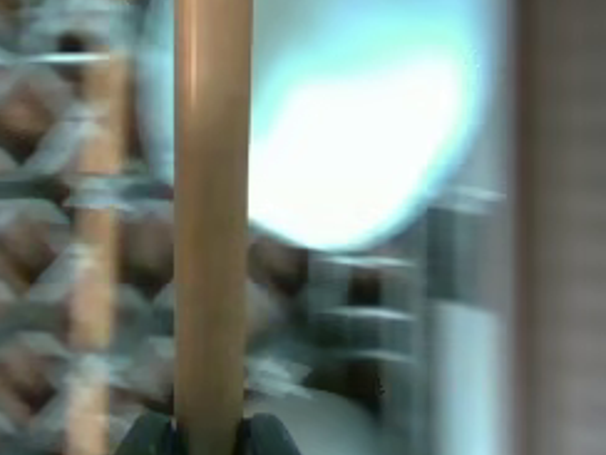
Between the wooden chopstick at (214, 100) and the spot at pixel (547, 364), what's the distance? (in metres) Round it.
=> 0.27 metres.
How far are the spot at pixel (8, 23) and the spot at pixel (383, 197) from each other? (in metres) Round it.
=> 0.18 metres.
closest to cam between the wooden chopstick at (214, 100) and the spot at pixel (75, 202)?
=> The wooden chopstick at (214, 100).
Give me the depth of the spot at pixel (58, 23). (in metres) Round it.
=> 0.31 metres.
